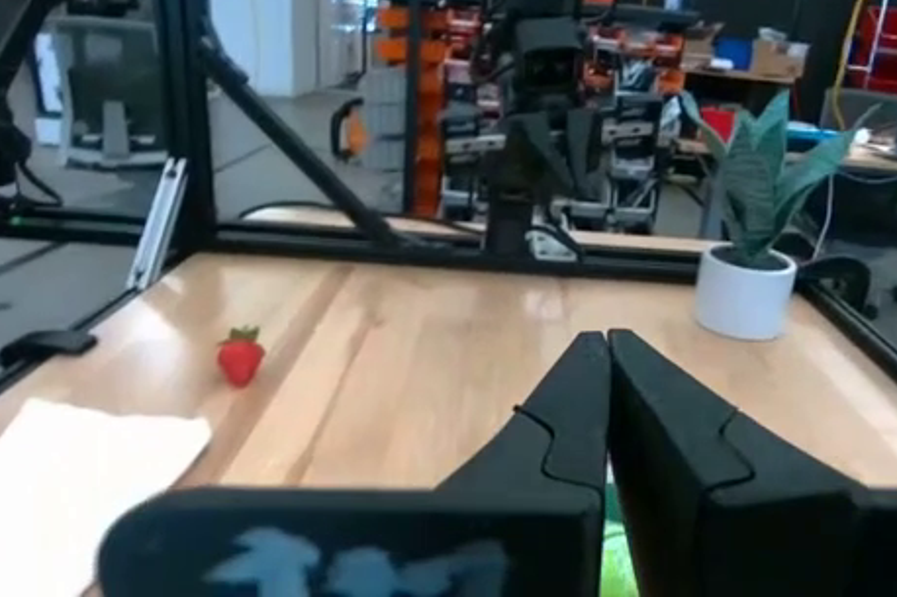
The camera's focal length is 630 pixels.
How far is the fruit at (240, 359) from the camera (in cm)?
48.1
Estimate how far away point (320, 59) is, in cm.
496.8
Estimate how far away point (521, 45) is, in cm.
48.9
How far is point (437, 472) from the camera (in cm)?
41.2
